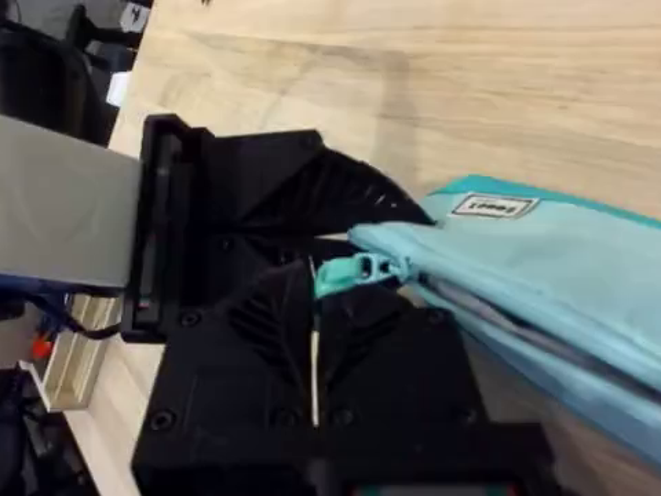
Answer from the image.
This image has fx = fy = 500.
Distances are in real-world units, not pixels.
1. How long would a straight line from the spot at (365,234) to the spot at (317,152) be? A rough figure will do.
42 mm.
2. Work out how far the spot at (365,234) is from the camera's viewpoint. A rough figure will do.
202 mm.
3. Can you tell how much farther the camera is from the spot at (123,193) than from the spot at (397,368)? A rough figure will do.
75 mm.
4. Let me know the depth of the spot at (126,277). A rough figure will do.
206 mm.
5. Please report the distance between the lens and the spot at (256,269). A rough figure will do.
206 mm.
6. Tell me how far into the scene the spot at (128,117) sits, measured from the camera. A rough figure will do.
658 mm.
